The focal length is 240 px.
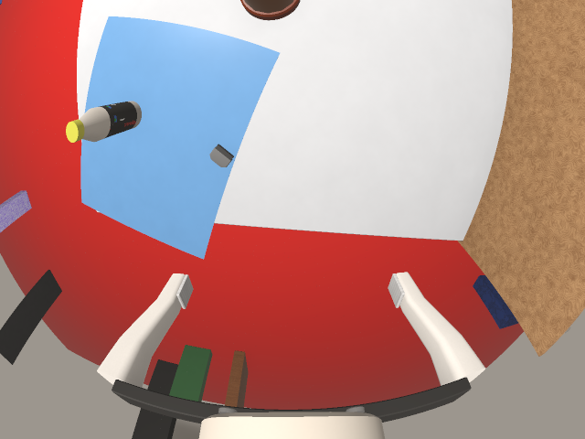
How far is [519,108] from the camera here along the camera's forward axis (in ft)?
0.868

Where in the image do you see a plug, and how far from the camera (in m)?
(221, 156), 0.366 m

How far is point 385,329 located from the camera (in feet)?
6.115

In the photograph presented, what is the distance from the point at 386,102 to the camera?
0.328m

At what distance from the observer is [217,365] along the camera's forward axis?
2279 millimetres

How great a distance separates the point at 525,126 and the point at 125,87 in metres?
0.730

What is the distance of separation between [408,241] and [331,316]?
0.838 metres

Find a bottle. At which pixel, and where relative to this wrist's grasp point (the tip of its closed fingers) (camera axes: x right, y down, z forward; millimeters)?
(104, 122), offset (-268, -173, 126)

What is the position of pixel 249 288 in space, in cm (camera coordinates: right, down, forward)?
(-30.3, 48.1, 159.0)

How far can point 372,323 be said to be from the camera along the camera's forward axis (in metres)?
1.803

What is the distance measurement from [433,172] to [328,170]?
203mm

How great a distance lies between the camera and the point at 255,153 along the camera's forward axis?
376mm

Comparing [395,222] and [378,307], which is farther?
[378,307]

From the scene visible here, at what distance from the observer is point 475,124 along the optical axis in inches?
12.99

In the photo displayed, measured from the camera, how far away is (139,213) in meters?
0.434

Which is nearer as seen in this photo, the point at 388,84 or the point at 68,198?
the point at 388,84

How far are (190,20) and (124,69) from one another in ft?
0.485

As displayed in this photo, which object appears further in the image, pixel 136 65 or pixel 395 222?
pixel 395 222

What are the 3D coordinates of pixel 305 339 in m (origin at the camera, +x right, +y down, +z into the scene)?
(0.117, 1.064, 1.917)
